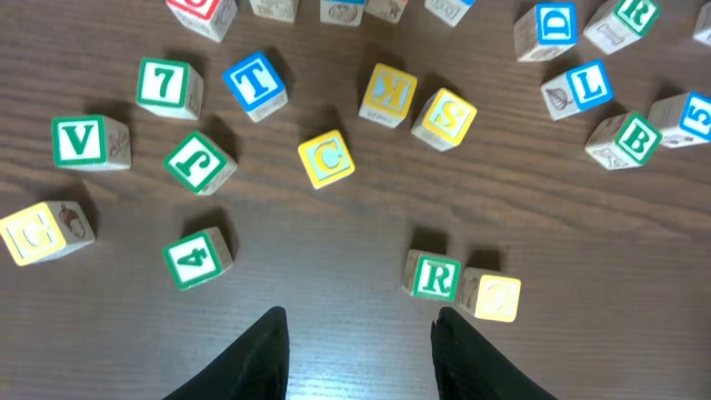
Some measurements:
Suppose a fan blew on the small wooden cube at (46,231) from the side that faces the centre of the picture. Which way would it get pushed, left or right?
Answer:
left
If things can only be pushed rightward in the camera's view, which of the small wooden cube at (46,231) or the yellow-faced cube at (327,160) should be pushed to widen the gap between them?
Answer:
the yellow-faced cube
